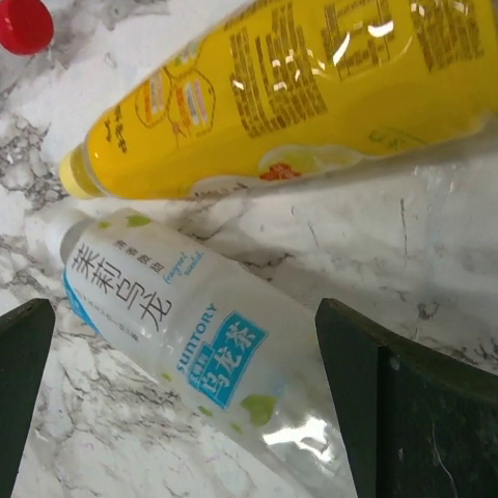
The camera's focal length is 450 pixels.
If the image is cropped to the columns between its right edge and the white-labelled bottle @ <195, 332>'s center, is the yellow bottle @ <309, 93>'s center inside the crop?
yes
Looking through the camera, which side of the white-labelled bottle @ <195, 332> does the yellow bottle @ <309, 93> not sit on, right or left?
left
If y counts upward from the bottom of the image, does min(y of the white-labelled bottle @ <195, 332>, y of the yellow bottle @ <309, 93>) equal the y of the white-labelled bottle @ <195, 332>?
yes
